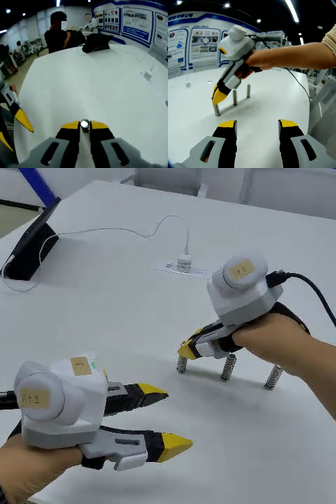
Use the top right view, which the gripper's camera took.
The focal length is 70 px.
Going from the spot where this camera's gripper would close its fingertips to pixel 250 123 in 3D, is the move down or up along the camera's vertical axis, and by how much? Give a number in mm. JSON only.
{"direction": "down", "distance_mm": 46}

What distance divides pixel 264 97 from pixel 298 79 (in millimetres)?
618

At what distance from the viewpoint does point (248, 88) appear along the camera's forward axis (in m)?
0.299

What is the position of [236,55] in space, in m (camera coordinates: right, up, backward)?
(-0.034, 0.060, -0.148)

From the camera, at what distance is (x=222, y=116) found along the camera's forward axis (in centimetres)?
19.6

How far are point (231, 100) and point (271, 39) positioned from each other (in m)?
2.765

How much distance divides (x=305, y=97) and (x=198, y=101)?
20.88 inches

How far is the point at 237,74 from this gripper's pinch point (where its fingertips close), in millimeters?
103

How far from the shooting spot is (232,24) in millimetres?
1877

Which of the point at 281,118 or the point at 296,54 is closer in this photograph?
the point at 296,54

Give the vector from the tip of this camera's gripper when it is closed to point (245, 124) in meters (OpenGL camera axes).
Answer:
(-0.028, -0.047, -0.063)

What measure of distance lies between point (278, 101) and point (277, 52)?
0.208 meters

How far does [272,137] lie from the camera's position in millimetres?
137

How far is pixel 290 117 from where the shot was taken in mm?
201

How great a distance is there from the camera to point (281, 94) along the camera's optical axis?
35.9 centimetres

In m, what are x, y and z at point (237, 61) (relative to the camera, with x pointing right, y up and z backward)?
(-0.032, 0.050, -0.161)

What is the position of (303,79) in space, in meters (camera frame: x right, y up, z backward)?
(0.622, 0.058, -0.749)

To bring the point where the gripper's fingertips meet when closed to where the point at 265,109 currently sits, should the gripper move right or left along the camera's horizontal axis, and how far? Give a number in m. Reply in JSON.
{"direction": "right", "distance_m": 0.035}

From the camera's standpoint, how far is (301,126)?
0.157 meters

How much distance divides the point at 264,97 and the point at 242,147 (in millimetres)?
233

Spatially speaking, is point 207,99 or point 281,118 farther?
point 207,99

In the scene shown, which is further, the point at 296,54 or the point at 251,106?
the point at 251,106

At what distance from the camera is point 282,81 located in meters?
0.572

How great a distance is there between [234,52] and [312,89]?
1.455m

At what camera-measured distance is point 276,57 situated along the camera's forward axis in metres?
0.166

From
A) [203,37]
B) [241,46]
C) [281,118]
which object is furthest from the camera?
[203,37]

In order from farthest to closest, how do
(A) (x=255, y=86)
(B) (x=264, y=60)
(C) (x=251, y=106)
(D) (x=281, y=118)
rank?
1. (A) (x=255, y=86)
2. (C) (x=251, y=106)
3. (D) (x=281, y=118)
4. (B) (x=264, y=60)
